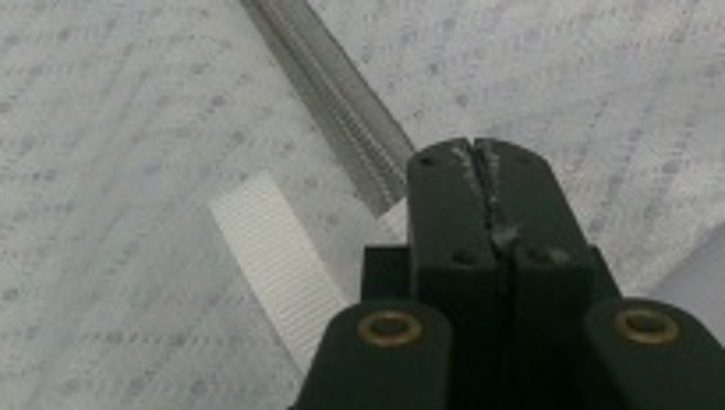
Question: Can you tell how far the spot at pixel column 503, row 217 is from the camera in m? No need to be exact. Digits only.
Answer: 0.08

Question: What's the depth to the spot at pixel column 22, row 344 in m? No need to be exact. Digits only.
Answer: 0.10

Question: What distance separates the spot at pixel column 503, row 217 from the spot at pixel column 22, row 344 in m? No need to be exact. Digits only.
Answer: 0.07

